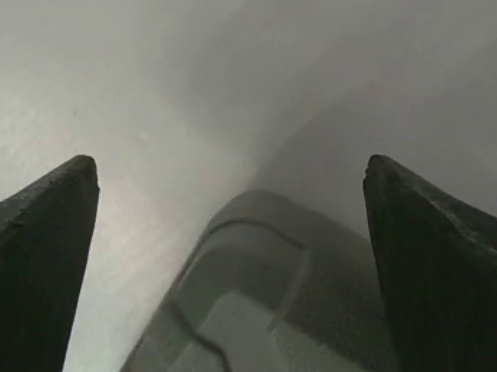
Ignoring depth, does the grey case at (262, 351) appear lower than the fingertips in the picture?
yes

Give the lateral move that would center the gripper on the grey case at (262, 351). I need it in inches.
right: 0.3 inches

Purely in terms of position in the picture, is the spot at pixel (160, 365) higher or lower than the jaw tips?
lower

